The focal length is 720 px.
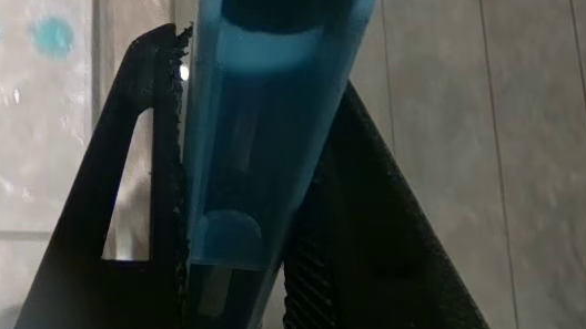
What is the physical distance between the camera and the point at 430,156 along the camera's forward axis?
54.6cm

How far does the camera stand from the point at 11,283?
40.9cm

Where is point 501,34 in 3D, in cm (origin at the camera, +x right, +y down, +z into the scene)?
(16.0, -10.3, 59.4)

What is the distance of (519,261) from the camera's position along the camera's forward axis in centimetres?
55.6

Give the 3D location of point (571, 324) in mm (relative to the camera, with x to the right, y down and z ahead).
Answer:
(190, 110, 560)

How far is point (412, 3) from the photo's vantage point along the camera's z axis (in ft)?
1.86

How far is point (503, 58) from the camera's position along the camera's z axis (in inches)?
23.24

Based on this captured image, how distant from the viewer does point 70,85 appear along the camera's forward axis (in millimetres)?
442

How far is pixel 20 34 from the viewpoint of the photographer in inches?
17.15

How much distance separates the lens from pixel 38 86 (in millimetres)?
434

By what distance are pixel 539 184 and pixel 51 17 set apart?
1.233 feet

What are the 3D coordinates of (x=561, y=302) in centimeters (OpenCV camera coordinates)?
(18.5, 9.5, 56.1)

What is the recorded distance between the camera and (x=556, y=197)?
579 mm
